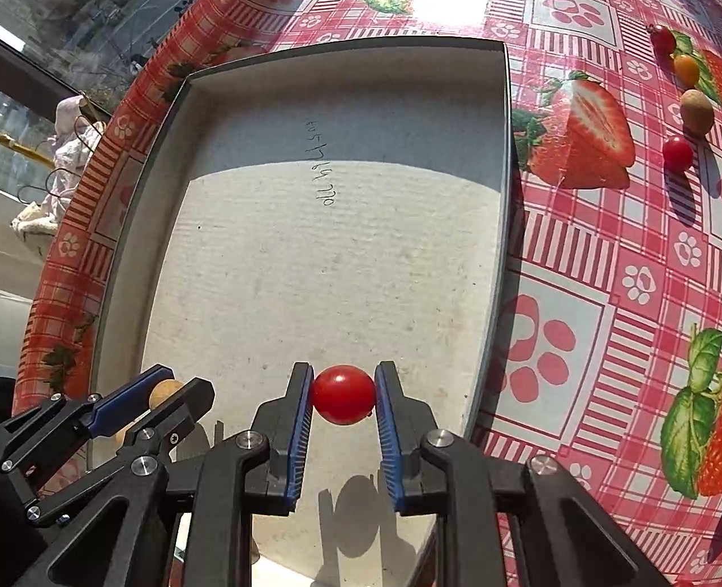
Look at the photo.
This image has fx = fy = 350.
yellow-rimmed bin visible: No.
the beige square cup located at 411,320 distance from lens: Not in frame.
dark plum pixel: Not in view.
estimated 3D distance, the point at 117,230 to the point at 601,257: 30 centimetres.
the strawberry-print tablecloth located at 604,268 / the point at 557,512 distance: 12 centimetres.
